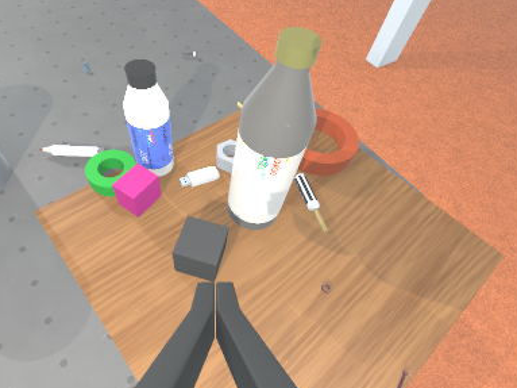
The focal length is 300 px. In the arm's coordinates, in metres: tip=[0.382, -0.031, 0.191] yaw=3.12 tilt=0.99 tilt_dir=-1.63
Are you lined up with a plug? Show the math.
Plug: at (200, 176)
Spot straight below the gripper: (205, 352)
Offset right in the picture ≈ -0.010 m
Offset up in the picture ≈ 0.210 m
Picture right, in the arm's axes = (cos(yaw), sin(yaw)) = (cos(3.12), sin(3.12)) = (-1.000, 0.022)
Picture up, in the arm's axes = (-sin(yaw), cos(yaw)) = (-0.022, -1.000)
Move = offset right × picture right + offset up × picture up = -0.010 × (-1.000, 0.022) + 0.210 × (-0.022, -1.000) = (0.005, -0.210) m
New position = tip + move = (0.382, -0.031) + (0.005, -0.210) = (0.387, -0.241) m
Length of the move = √(0.005² + (-0.210)²) = 0.210 m
Lined up (within 0.02 m)? 0.210 ≥ 0.02, so no
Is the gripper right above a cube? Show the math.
Cube: at (200, 248)
Spot straight below the gripper: (205, 352)
Offset right in the picture ≈ -0.007 m
Offset up in the picture ≈ 0.089 m
Picture right, in the arm's axes = (cos(yaw), sin(yaw)) = (cos(3.12), sin(3.12)) = (-1.000, 0.022)
Picture up, in the arm's axes = (-sin(yaw), cos(yaw)) = (-0.022, -1.000)
Move = offset right × picture right + offset up × picture up = -0.007 × (-1.000, 0.022) + 0.089 × (-0.022, -1.000) = (0.005, -0.089) m
New position = tip + move = (0.382, -0.031) + (0.005, -0.089) = (0.387, -0.120) m
Length of the move = √(0.005² + (-0.089)²) = 0.089 m
Lined up (within 0.02 m)? 0.089 ≥ 0.02, so no
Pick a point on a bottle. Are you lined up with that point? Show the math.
Bottle: at (274, 131)
Spot straight below the gripper: (205, 352)
Offset right in the picture ≈ 0.050 m
Offset up in the picture ≈ 0.141 m
Picture right, in the arm's axes = (cos(yaw), sin(yaw)) = (cos(3.12), sin(3.12)) = (-1.000, 0.022)
Picture up, in the arm's axes = (-sin(yaw), cos(yaw)) = (-0.022, -1.000)
Move = offset right × picture right + offset up × picture up = 0.050 × (-1.000, 0.022) + 0.141 × (-0.022, -1.000) = (-0.053, -0.140) m
New position = tip + move = (0.382, -0.031) + (-0.053, -0.140) = (0.329, -0.171) m
Length of the move = √((-0.053)² + (-0.140)²) = 0.150 m
Lined up (within 0.02 m)? 0.150 ≥ 0.02, so no
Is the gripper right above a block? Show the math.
Block: at (138, 189)
Spot straight below the gripper: (205, 352)
Offset right in the picture ≈ -0.078 m
Offset up in the picture ≈ 0.163 m
Picture right, in the arm's axes = (cos(yaw), sin(yaw)) = (cos(3.12), sin(3.12)) = (-1.000, 0.022)
Picture up, in the arm's axes = (-sin(yaw), cos(yaw)) = (-0.022, -1.000)
Move = offset right × picture right + offset up × picture up = -0.078 × (-1.000, 0.022) + 0.163 × (-0.022, -1.000) = (0.074, -0.165) m
New position = tip + move = (0.382, -0.031) + (0.074, -0.165) = (0.456, -0.196) m
Length of the move = √(0.074² + (-0.165)²) = 0.181 m
Lined up (within 0.02 m)? 0.181 ≥ 0.02, so no
